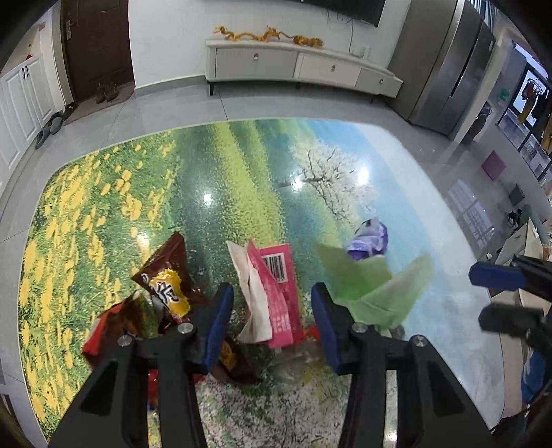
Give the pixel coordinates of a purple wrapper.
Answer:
(371, 240)

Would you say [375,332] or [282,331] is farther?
[282,331]

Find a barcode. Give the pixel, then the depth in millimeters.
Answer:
[276, 266], 137 millimeters

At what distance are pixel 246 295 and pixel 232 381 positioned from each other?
2.31 inches

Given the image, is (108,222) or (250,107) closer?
(108,222)

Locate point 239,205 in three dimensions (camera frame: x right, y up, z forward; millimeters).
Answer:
(-30, 24, 187)

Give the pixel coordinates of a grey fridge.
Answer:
[445,69]

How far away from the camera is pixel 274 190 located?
202 mm

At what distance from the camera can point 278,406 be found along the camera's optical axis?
0.107m

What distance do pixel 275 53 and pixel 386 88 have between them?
1.190 m

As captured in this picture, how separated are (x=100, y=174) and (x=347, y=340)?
0.285m

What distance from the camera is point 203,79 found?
1338 mm

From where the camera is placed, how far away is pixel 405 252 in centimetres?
18.6

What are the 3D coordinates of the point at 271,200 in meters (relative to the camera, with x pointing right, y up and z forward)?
(-0.002, 0.030, 0.195)

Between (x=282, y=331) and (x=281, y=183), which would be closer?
(x=282, y=331)

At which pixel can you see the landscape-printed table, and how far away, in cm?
[242, 172], 20.9 cm

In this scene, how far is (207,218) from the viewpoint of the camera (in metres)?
0.176

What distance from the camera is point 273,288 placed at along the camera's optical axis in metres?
0.124

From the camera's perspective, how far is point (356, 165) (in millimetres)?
242

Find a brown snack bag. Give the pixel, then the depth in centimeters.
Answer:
(166, 279), 11.0 centimeters

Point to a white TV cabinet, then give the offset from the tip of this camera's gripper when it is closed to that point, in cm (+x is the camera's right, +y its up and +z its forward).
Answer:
(293, 69), offset (15.7, 126.9, 112.0)

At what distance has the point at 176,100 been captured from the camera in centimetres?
119.8

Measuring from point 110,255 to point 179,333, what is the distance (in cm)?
13.0
